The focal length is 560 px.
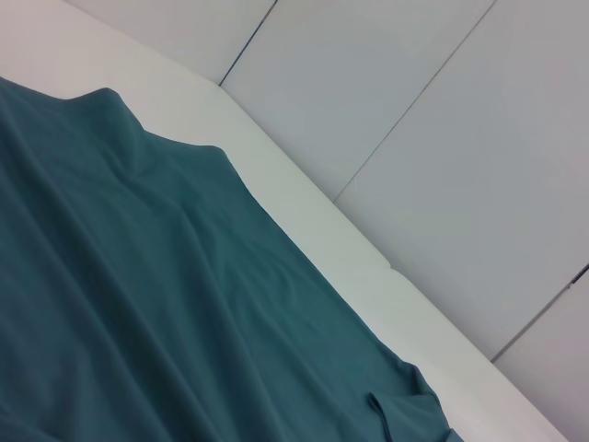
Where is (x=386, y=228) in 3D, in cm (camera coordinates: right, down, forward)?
(17.3, 0.6, 98.3)

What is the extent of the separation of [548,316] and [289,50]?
688 mm

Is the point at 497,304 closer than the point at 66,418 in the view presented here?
No

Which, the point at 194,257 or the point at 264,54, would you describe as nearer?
the point at 194,257

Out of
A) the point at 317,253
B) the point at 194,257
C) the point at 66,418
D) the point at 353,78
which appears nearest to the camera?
the point at 66,418

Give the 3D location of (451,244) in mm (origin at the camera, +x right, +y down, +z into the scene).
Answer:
(266, 31, 918)

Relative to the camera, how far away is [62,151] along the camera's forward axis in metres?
0.475

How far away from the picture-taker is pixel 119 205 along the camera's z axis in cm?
46.4

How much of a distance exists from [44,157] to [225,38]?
77.5 cm

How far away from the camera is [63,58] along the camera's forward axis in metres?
0.686

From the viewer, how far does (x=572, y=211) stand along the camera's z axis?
2.707 ft

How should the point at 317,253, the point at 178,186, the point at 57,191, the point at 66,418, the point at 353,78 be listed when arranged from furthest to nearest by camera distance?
the point at 353,78 > the point at 317,253 > the point at 178,186 > the point at 57,191 > the point at 66,418

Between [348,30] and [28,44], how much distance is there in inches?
23.95

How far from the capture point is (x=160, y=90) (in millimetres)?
860

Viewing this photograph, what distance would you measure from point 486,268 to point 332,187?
1.030ft

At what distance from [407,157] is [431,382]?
0.473 m

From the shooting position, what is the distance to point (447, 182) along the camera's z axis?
3.058 feet

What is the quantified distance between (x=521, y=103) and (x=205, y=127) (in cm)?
49.0

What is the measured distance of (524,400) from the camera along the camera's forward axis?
77.2 cm

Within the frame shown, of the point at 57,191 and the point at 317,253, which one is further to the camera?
the point at 317,253

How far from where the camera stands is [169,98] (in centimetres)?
85.6

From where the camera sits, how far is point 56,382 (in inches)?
10.88

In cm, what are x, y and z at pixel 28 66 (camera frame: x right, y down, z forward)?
(-27.0, -16.6, 59.1)
